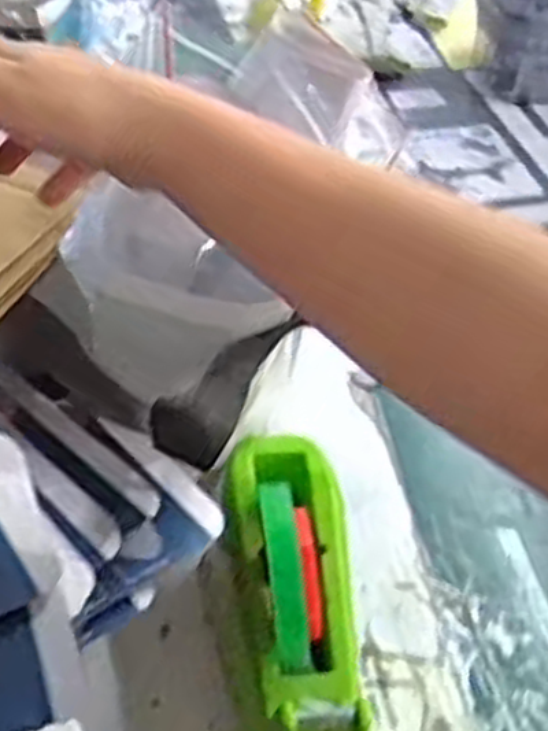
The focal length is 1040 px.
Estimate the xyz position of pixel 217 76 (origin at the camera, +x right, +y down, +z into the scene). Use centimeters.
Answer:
(-2.9, -14.6, 52.3)

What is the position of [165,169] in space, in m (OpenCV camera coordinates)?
(-0.041, -0.073, 0.387)

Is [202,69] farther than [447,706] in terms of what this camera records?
No

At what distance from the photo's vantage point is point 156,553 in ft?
1.652

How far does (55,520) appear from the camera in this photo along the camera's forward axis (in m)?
0.476

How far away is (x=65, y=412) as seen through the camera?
1.831 feet

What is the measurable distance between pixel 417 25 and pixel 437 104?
0.183 metres

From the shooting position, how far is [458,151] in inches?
42.43

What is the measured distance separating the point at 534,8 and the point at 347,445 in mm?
569

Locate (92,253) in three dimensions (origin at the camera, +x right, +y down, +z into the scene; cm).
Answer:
(-9.6, -5.9, 54.1)

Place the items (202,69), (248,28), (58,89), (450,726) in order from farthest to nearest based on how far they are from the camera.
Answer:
1. (248,28)
2. (450,726)
3. (202,69)
4. (58,89)

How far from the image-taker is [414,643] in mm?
661

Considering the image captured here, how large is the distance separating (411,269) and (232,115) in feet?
0.278

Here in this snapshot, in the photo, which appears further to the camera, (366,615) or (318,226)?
(366,615)

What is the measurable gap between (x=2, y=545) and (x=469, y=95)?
0.887 m

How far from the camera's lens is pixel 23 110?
382 mm

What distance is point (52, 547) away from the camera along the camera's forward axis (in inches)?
17.39

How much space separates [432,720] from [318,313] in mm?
331

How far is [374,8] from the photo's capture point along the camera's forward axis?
1.312 metres

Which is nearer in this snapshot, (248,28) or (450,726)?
(450,726)

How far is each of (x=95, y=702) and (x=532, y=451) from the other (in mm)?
351

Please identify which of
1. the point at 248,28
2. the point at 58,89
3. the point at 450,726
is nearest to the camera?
the point at 58,89

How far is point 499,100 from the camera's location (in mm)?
1167
